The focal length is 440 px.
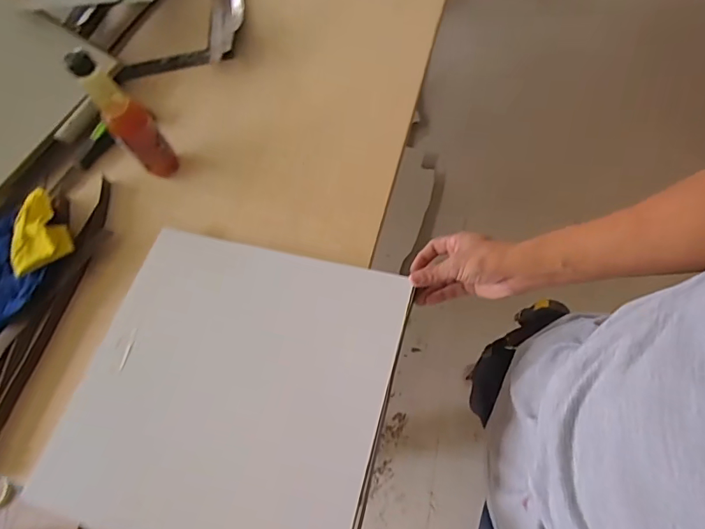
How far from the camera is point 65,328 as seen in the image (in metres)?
0.580

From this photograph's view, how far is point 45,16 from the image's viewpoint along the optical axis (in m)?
0.702

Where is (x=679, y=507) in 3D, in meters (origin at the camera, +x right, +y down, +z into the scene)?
(0.164, 0.122, 0.223)

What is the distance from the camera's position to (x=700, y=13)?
1.559 meters

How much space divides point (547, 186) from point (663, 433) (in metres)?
1.800

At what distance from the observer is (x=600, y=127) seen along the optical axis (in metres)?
1.756

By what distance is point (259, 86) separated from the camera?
69.9cm

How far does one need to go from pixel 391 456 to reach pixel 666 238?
964mm

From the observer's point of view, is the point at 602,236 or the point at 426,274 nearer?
the point at 602,236

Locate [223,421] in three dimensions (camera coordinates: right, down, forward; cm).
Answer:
(-17.2, 20.9, 59.0)

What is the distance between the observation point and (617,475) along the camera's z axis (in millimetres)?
260

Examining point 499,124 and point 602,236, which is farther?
point 499,124

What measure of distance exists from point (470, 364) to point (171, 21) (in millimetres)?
1053

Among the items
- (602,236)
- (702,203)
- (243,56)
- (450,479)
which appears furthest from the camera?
(450,479)

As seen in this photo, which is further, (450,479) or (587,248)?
(450,479)

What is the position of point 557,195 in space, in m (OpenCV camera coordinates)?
(0.863, -0.289, 1.864)

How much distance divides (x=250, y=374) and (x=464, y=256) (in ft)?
1.147

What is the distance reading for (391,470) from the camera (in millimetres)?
1153

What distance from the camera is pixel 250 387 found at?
622 millimetres

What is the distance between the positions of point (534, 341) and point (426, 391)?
30.02 inches

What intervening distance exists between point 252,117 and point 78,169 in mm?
276

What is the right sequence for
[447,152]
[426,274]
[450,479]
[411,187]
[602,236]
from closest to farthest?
[602,236]
[426,274]
[450,479]
[411,187]
[447,152]

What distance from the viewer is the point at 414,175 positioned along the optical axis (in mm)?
1536
